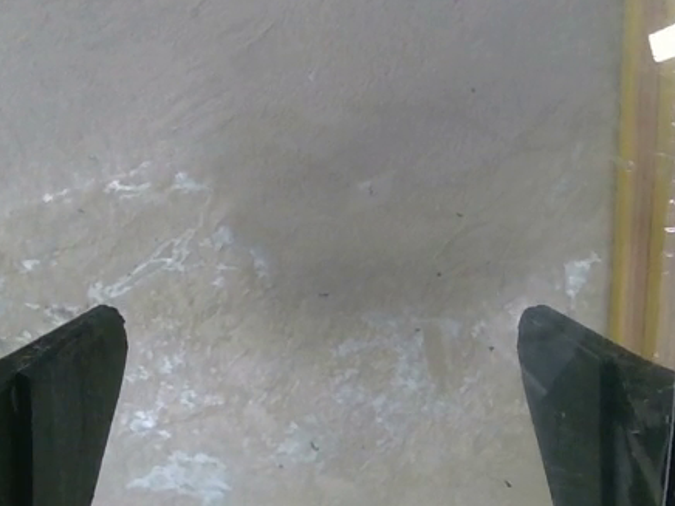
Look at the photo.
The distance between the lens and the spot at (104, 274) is 0.193 metres.
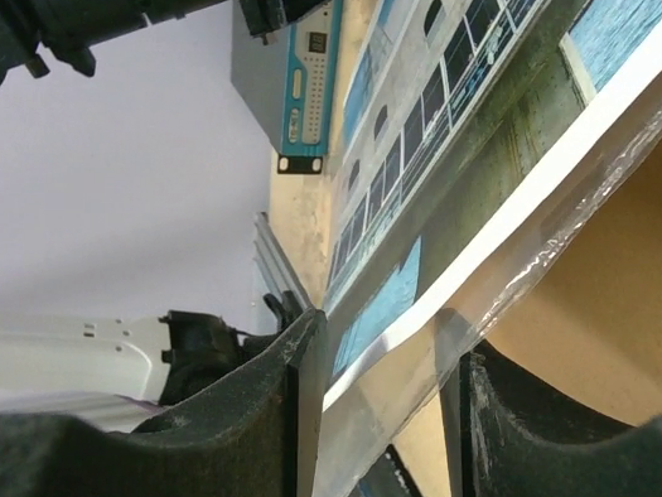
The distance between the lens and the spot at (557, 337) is 0.223 metres.
